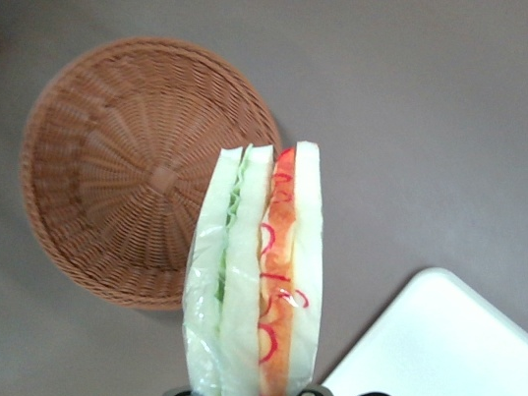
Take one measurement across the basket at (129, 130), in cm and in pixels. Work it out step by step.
Real size ≈ 28.6 cm
Edge pixels: (65, 272), (205, 50)
Size in pixels = √((205 − 65)² + (272 − 50)²) = 262 px
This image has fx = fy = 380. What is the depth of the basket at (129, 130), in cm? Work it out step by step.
Depth = focal length × real size ÷ size in pixels = 380 × 28.6 ÷ 262 = 41.5 cm
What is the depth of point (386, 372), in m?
0.46
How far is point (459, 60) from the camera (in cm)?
43.3
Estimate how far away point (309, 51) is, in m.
0.44
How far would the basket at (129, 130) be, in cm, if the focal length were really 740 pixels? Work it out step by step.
Depth = focal length × real size ÷ size in pixels = 740 × 28.6 ÷ 262 = 80.8 cm
